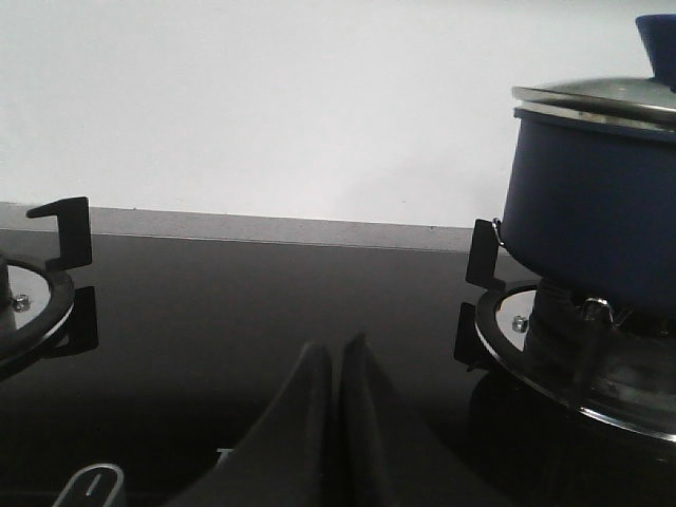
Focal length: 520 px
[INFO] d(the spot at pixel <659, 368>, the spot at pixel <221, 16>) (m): 0.450
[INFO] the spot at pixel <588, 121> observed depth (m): 0.242
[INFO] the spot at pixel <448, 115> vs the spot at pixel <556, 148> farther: spot at pixel <448, 115>
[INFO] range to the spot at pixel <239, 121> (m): 0.531
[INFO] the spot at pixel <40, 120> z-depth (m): 0.522
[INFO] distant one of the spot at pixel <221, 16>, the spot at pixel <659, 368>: spot at pixel <221, 16>
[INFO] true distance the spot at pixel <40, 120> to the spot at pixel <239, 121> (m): 0.195
